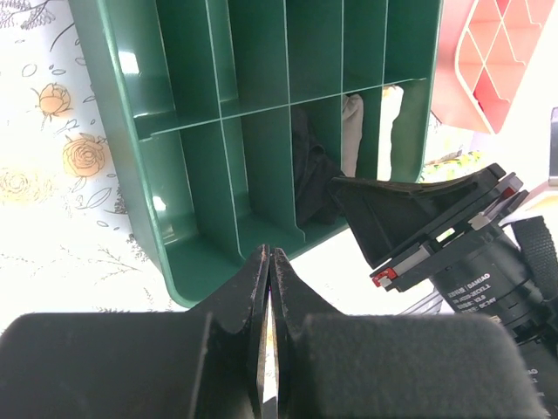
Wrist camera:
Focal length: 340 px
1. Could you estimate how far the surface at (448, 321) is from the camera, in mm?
Approximately 33 millimeters.
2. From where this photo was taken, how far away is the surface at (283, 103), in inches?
Approximately 9.9 inches.
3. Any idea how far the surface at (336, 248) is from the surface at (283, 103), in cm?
Approximately 26.4 centimeters.
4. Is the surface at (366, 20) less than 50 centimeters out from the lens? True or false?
True.
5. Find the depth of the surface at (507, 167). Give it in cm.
Approximately 65.9 centimeters.
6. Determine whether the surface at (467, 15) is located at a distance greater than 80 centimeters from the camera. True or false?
False.
